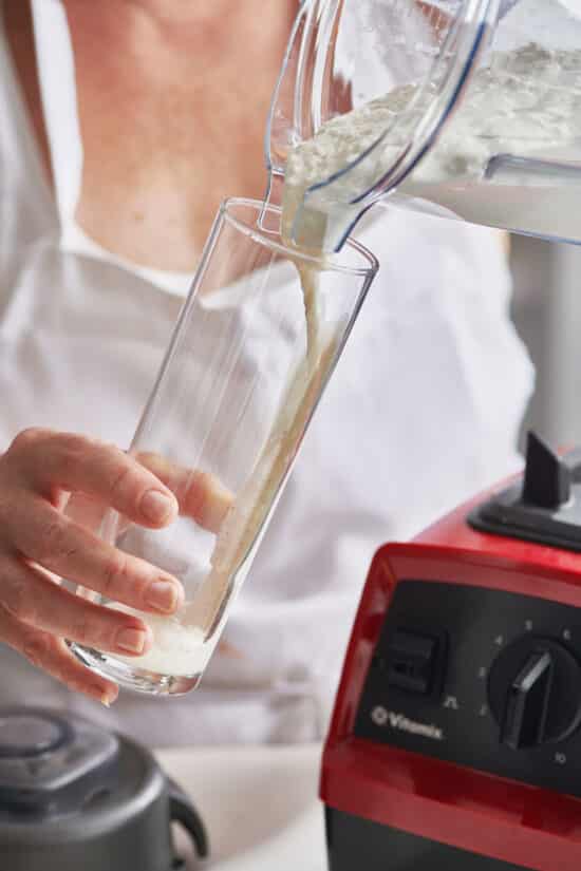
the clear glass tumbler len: 16.5 cm
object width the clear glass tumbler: 5.1 cm
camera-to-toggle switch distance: 69.7 cm
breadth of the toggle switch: 1.7 cm
